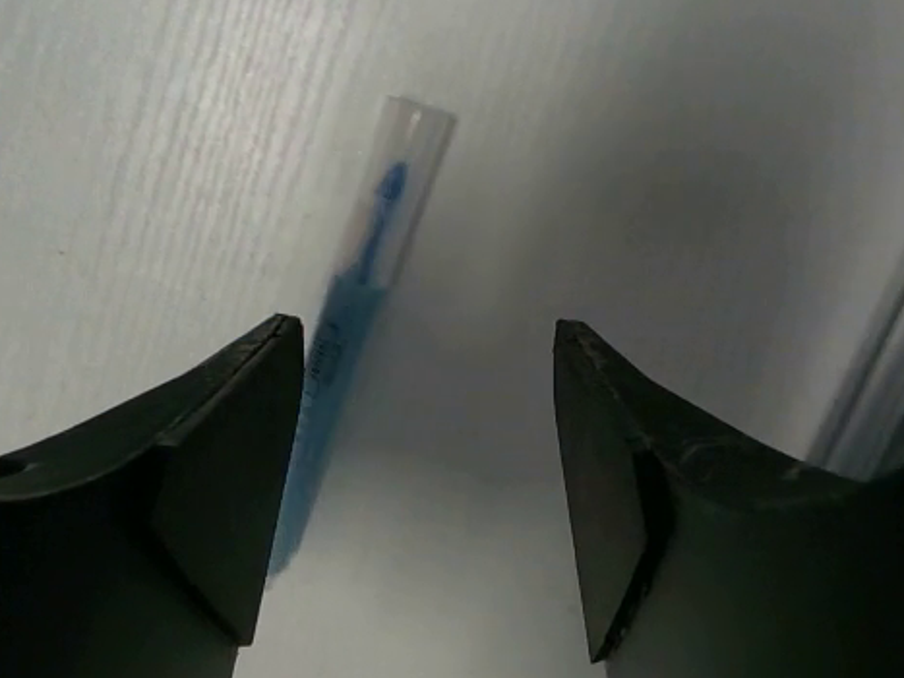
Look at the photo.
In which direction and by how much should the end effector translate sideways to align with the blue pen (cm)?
0.3 cm to the left, more or less.
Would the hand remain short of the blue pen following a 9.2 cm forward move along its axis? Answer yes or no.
no
